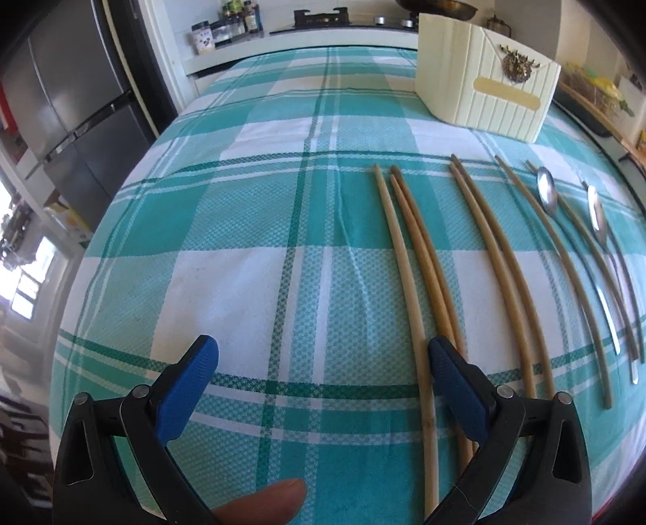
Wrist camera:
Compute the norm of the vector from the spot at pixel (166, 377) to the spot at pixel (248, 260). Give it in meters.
About 0.085 meters apart.
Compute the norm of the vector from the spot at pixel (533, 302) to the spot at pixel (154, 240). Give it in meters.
About 0.266 meters apart.
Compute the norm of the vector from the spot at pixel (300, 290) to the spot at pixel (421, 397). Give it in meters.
About 0.081 meters apart.
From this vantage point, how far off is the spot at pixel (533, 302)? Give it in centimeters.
Looks like 11.0 centimeters.
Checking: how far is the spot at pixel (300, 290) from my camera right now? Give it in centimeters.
Roughly 13.0 centimeters.
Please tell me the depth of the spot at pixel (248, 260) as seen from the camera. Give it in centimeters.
That's 14.4 centimeters.
